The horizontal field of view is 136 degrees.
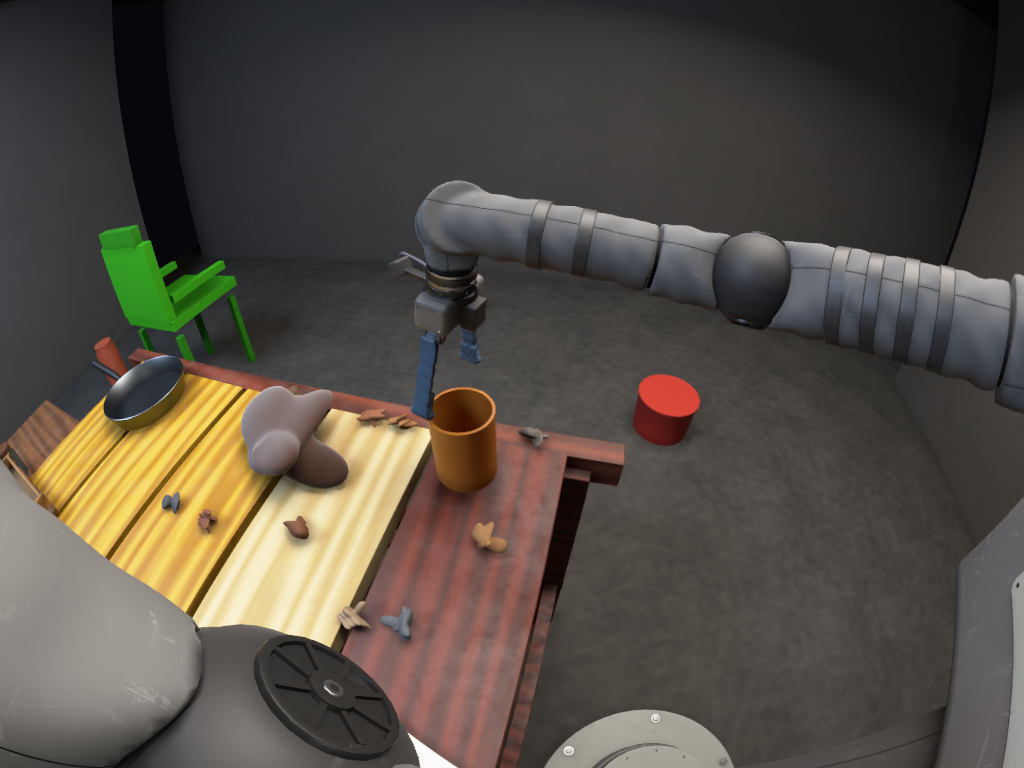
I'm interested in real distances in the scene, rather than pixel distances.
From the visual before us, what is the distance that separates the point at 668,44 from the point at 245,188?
3321 mm

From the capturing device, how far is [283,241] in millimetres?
3166

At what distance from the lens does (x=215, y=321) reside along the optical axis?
247.2 cm

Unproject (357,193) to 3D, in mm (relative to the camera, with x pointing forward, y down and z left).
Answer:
(2787, -1377, 1117)

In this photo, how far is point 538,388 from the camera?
6.519 feet

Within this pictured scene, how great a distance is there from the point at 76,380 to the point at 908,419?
5.441m

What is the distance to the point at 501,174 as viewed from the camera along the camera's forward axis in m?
2.519

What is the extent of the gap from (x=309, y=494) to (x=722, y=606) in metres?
1.248

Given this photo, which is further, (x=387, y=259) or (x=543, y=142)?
(x=387, y=259)

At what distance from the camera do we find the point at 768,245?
348 millimetres

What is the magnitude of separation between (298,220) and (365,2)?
1771mm

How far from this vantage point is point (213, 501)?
0.597m

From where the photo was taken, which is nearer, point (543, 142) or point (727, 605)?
point (727, 605)

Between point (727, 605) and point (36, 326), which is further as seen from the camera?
point (36, 326)

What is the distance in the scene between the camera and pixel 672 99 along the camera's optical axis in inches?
78.20

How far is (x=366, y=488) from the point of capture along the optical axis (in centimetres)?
64.9

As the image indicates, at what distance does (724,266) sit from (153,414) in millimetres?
1058

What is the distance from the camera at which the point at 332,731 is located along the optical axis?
0.070 meters

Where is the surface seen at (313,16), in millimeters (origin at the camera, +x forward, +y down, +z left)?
(1963, -2493, 1346)

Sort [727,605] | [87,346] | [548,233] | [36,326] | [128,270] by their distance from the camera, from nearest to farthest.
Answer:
[548,233]
[727,605]
[128,270]
[36,326]
[87,346]

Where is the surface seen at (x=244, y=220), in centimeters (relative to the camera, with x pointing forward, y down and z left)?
(310.5, -143.3, 234.4)

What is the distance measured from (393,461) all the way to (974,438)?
8.529 feet

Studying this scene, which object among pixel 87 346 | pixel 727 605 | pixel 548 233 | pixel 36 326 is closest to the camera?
pixel 548 233
